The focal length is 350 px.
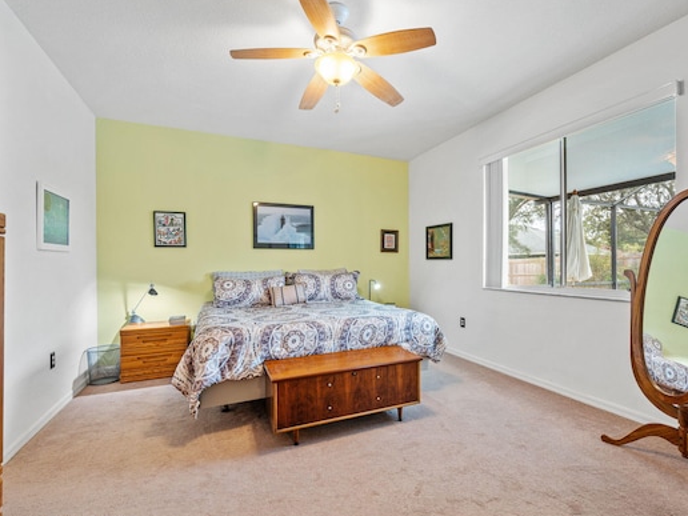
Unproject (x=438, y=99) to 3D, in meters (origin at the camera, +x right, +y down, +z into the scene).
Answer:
(0.88, -1.46, 3.19)

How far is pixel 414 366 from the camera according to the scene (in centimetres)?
243

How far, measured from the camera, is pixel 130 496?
1752 millimetres

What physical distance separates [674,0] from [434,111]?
1834mm

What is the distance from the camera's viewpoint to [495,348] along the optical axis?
3.47m

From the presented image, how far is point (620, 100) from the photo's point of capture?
2.38 metres

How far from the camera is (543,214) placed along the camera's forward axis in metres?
3.34

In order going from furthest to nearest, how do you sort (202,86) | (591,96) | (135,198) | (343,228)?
1. (343,228)
2. (135,198)
3. (202,86)
4. (591,96)

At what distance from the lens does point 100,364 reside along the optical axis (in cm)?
356

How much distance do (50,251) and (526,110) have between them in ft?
13.4

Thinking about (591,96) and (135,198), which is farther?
(135,198)

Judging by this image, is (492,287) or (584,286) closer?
(584,286)

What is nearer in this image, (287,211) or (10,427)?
(10,427)

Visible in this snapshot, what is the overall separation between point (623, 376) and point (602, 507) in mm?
1221

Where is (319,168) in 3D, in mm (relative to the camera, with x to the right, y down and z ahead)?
(-302, -1173, 4665)

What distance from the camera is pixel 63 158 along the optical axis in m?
3.03

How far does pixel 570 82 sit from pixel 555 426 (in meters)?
2.66

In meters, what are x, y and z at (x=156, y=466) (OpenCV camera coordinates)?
(-1.03, 1.16, 2.01)

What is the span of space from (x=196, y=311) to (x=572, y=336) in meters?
3.81

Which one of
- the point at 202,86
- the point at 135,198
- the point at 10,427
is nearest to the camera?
the point at 10,427

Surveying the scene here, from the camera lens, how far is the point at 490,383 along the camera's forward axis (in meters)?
3.08

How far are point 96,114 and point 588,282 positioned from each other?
495cm

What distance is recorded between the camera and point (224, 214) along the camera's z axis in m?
4.26
